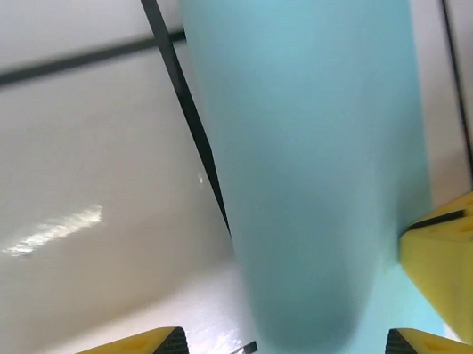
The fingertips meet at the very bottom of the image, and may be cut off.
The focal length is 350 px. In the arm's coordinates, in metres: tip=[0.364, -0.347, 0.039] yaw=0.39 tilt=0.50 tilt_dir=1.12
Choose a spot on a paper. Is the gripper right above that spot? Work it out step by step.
Paper: pixel (305, 205)
Where the gripper would land: (255, 306)
Error right in the picture ≈ 0.017 m
Error up in the picture ≈ 0.034 m
Picture right, in the arm's axes = (cos(yaw), sin(yaw)) = (cos(0.39), sin(0.39)) = (0.925, 0.380)
Picture up, in the arm's axes = (-sin(yaw), cos(yaw)) = (-0.380, 0.925)
Move = error right × picture right + error up × picture up = 0.017 × (0.925, 0.380) + 0.034 × (-0.380, 0.925) = (0.003, 0.038) m
New position = tip + move = (0.364, -0.347) + (0.003, 0.038) = (0.367, -0.309) m
Distance to move = √(0.003² + 0.038²) = 0.038 m
Lined up (within 0.02 m)? 0.038 ≥ 0.02, so no
